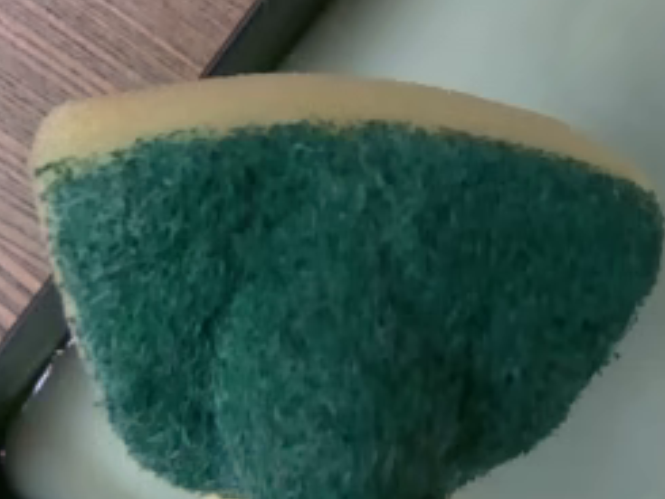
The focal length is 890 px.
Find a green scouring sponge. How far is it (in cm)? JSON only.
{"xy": [356, 250], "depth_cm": 7.3}
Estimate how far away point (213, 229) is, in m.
0.072
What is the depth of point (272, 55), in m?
0.175
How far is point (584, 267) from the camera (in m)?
0.080
